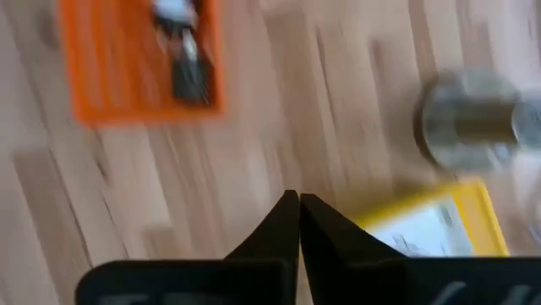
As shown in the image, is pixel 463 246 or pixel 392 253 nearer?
pixel 392 253

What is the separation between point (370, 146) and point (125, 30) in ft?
0.81

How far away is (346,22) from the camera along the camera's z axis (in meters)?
0.25

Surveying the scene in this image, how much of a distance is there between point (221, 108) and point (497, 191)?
28.3 cm

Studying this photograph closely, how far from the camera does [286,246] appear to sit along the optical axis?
0.06 metres

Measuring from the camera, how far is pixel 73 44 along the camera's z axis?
0.792ft

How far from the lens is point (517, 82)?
0.840 ft

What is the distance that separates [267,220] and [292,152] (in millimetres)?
186

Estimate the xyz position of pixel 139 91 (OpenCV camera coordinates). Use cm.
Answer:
(-12.3, -5.7, 24.9)

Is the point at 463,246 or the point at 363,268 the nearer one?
the point at 363,268

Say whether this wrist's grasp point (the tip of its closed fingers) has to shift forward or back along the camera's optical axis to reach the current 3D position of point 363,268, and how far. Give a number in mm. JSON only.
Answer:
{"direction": "back", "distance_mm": 61}

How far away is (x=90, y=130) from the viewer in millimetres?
253

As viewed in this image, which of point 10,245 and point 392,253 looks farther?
point 10,245

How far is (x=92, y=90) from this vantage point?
24.8 cm

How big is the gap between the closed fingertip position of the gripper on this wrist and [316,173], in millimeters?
159

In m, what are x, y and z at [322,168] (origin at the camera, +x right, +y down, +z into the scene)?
(0.045, 0.013, 0.265)

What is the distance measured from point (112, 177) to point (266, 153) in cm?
14.9

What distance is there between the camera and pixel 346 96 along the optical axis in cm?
25.6

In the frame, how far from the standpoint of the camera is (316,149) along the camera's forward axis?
26.3 centimetres

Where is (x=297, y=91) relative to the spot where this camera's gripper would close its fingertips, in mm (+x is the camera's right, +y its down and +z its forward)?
(9, -76, 145)

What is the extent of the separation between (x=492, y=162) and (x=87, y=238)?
40.4cm

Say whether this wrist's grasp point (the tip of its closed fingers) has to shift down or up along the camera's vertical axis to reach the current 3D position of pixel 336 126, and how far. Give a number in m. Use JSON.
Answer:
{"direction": "up", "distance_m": 0.044}

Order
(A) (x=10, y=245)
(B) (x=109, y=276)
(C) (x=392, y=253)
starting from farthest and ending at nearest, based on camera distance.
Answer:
(A) (x=10, y=245), (C) (x=392, y=253), (B) (x=109, y=276)

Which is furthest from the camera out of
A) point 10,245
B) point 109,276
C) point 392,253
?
point 10,245

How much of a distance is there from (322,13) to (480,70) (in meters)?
0.16

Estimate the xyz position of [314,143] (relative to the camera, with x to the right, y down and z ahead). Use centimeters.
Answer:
(3.7, -1.0, 26.2)

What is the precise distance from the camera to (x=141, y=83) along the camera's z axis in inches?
9.76
